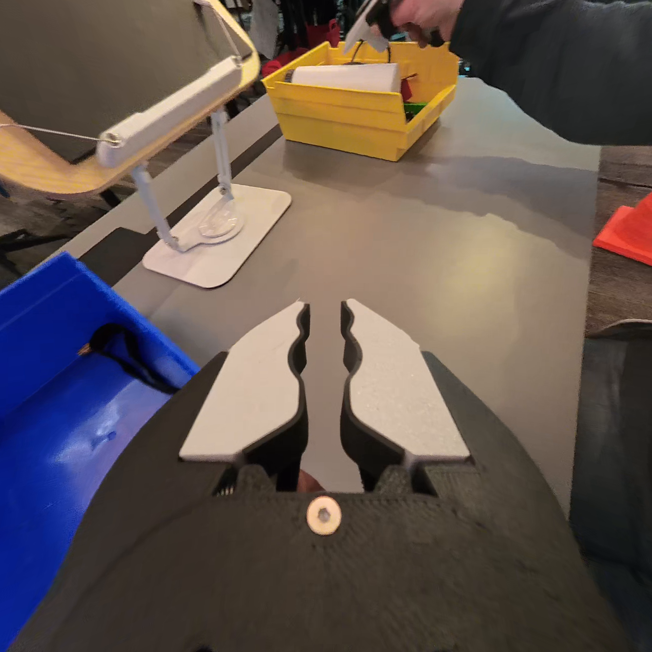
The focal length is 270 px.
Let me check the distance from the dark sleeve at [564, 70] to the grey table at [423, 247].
24.1 cm
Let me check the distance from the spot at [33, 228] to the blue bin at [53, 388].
242.9 cm
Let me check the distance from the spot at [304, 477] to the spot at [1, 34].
44.1 cm
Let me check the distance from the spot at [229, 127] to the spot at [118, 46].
44.6 cm
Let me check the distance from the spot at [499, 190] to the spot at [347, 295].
29.2 cm
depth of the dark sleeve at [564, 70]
31.4 cm
